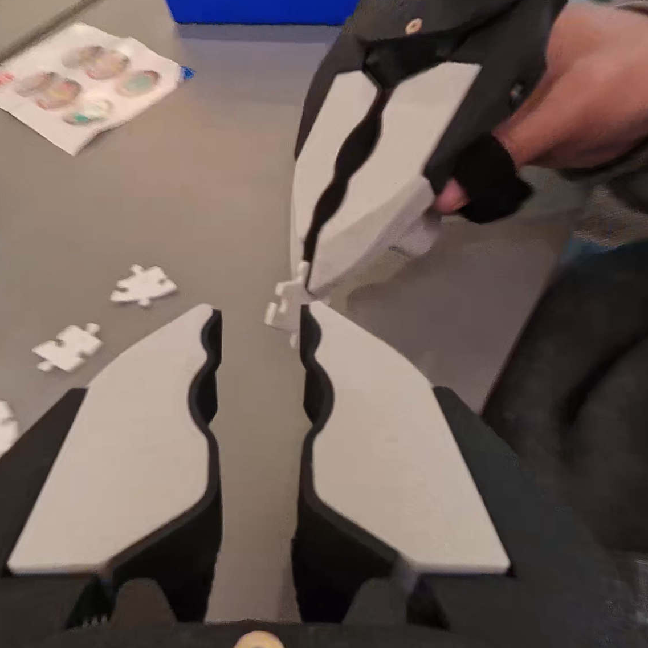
Work out how far the spot at pixel 361,503 is from the camera's viewpoint. Report lengths in inches. Round it.
3
Which is closer to where the photo was taken from, the spot at pixel 638,477 or the spot at pixel 476,478?
spot at pixel 476,478
Please report the distance between the lens and the spot at pixel 475,454. Report lengths in inches. Round it.
3
How far back from the lens is the spot at pixel 252,353 (inches)? Round it.
10
